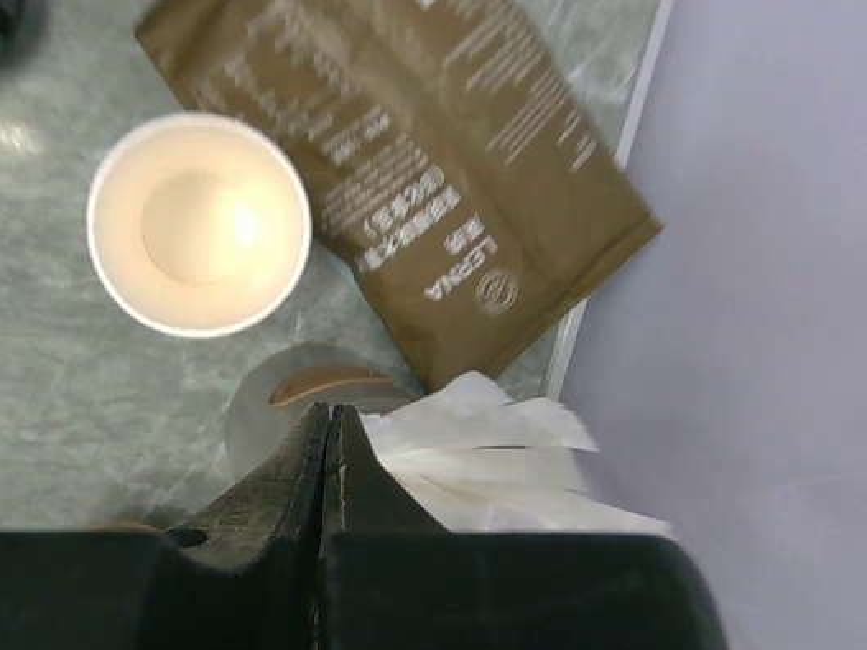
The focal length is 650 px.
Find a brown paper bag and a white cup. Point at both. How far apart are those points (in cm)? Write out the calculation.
Brown paper bag: pixel (477, 208), depth ≈ 35.8 cm
White cup: pixel (199, 216), depth ≈ 35.6 cm
Offset in the image plane ≈ 15.3 cm
Depth offset = 35.8 − 35.6 = 0.2 cm
Distance = √(offset in the image plane² + depth offset²) = √(15.3² + 0.2²) = 15.3 cm
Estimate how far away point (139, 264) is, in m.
0.316
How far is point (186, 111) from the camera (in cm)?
33.1
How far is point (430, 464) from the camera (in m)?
0.196
